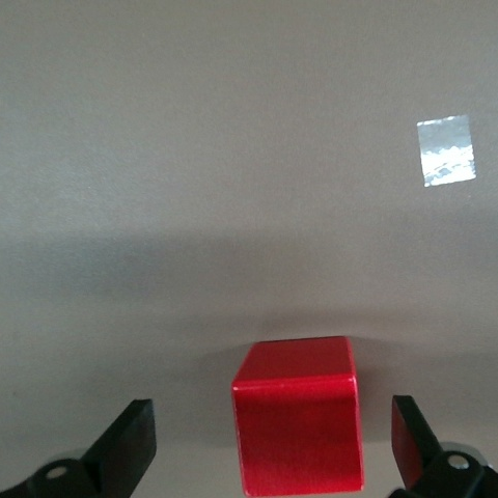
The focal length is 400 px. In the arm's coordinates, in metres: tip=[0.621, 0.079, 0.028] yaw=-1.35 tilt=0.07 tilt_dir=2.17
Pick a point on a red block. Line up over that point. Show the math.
Red block: at (294, 388)
Going straight down, the gripper lands at: (275, 405)
Offset right in the picture ~ 0.008 m
Offset up in the picture ~ 0.010 m
Picture right, in the arm's axes = (cos(yaw), sin(yaw)) = (cos(-1.35), sin(-1.35)) = (0.219, -0.976)
Picture up, in the arm's axes = (-sin(yaw), cos(yaw)) = (0.976, 0.219)
Move = offset right * picture right + offset up * picture up = 0.008 * (0.219, -0.976) + 0.010 * (0.976, 0.219) = (0.012, -0.006) m
Goal = tip + move = (0.621, 0.079) + (0.012, -0.006) = (0.633, 0.073) m
Distance to move = sqrt(0.012**2 + (-0.006)**2) = 0.013 m
Lined up to begin with (within 0.02 m)? 0.013 < 0.02, so yes
